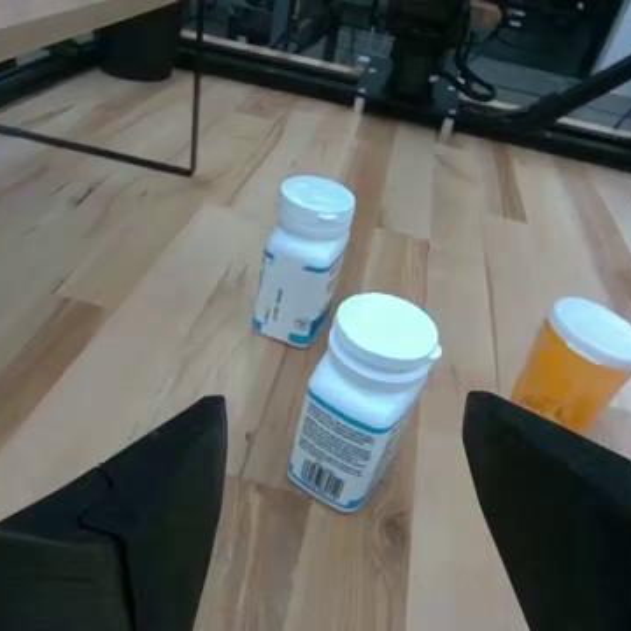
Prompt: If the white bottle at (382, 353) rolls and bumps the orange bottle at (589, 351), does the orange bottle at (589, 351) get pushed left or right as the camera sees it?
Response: right

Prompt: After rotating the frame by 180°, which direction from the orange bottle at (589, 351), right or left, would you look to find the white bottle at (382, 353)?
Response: right

